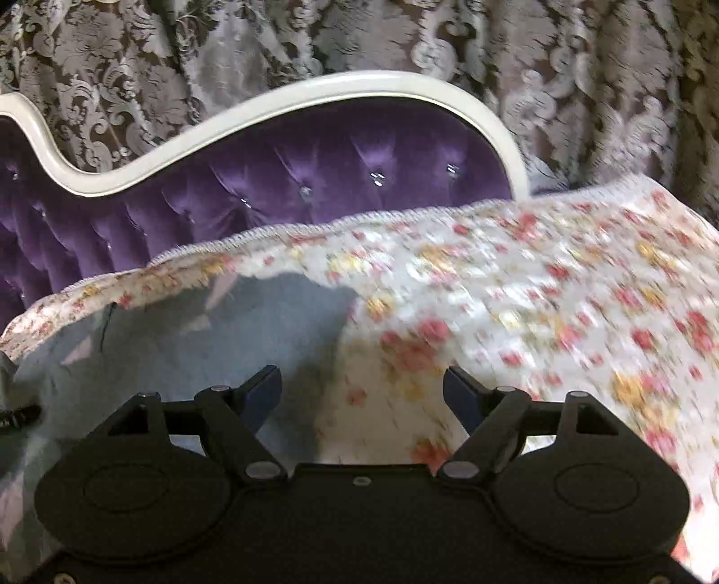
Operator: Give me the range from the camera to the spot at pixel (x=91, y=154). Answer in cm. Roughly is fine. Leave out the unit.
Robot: 41
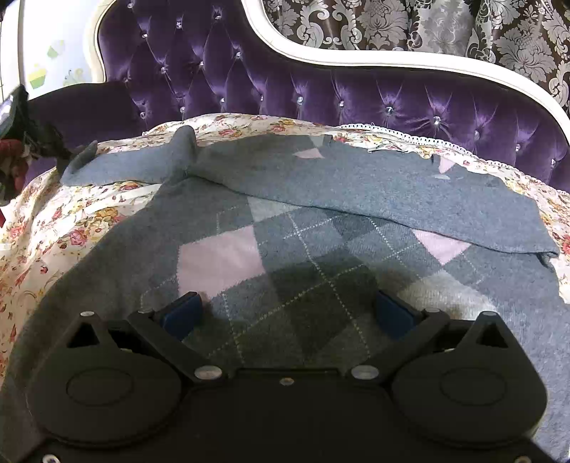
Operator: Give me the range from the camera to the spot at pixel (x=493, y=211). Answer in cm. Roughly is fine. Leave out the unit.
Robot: 22
